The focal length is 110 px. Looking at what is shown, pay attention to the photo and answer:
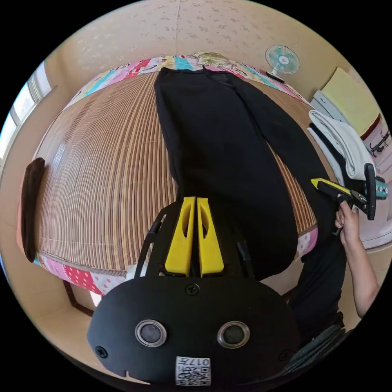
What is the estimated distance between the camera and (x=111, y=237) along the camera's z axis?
17.3cm

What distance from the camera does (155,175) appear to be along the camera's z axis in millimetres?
218

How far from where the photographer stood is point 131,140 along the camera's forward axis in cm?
24.0

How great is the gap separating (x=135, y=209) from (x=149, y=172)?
3.15 inches

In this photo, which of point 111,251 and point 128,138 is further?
point 128,138

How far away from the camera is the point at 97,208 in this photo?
7.32 inches

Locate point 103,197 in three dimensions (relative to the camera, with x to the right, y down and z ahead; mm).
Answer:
(-201, -5, 194)

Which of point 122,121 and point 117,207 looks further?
point 122,121

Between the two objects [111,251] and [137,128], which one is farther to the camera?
[137,128]

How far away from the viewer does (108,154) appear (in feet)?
0.743

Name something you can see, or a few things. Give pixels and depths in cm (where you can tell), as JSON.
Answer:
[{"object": "striped mat", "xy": [102, 172], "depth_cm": 21.1}, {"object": "black pants", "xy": [228, 163]}]

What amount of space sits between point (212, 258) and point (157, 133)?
0.298m

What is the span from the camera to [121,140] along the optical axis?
23.9 centimetres

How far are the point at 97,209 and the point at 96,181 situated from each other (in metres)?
0.072

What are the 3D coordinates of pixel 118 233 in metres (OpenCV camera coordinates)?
(-0.148, 0.062, 0.178)

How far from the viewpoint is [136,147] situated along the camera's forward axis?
0.770 ft

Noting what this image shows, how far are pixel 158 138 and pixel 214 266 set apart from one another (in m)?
0.283

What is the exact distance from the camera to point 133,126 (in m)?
0.256
